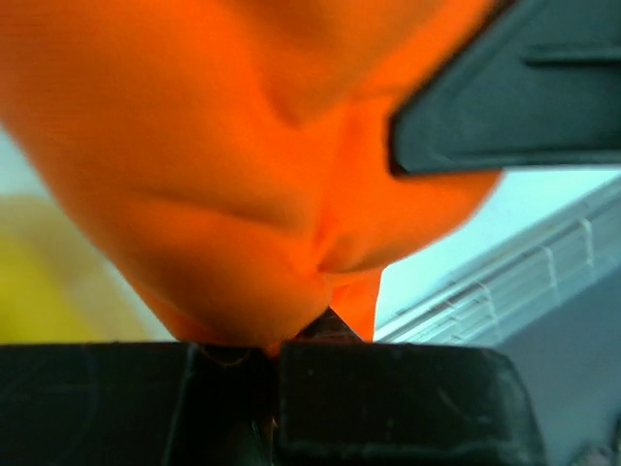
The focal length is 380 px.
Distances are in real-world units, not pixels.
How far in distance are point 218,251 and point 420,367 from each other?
0.05 m

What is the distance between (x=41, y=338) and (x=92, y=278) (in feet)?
0.20

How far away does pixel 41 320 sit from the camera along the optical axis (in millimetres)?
293

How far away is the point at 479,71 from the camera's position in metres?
0.08

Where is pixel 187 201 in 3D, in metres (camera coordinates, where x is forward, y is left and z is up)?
(0.067, 0.020, 0.006)

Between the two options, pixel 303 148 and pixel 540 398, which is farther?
pixel 540 398

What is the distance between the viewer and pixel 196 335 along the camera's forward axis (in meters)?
0.08

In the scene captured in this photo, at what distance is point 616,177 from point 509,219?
0.17 m

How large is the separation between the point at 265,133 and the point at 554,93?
0.07 meters

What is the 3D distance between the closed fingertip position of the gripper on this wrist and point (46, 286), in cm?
23.6

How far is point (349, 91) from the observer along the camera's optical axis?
0.251 ft

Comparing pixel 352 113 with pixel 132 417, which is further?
pixel 352 113

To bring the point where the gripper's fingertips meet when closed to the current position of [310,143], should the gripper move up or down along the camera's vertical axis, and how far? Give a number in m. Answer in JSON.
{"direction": "up", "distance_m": 0.035}

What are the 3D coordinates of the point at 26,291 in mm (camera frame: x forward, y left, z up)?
(284, 208, -41)

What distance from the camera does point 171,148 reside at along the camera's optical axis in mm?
62

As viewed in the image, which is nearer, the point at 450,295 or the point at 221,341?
the point at 221,341

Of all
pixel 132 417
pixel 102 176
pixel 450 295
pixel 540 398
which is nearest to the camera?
pixel 132 417

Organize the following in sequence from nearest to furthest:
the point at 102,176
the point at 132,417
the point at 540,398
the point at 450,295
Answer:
the point at 132,417 → the point at 102,176 → the point at 450,295 → the point at 540,398

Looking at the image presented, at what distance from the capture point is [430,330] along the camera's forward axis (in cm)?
44.0

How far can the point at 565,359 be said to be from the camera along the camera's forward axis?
54.2 centimetres

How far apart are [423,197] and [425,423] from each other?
0.230 feet

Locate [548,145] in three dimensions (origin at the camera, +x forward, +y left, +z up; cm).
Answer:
(9.0, -5.9, 2.2)

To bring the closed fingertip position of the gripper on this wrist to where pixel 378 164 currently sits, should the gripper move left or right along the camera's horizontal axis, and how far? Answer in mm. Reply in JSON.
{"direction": "right", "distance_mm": 23}

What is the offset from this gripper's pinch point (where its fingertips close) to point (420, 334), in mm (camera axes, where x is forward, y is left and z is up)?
(287, -140, -95)

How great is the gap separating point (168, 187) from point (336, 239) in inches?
1.50

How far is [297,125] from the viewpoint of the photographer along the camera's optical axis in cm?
7.4

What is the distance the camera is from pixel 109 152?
0.201ft
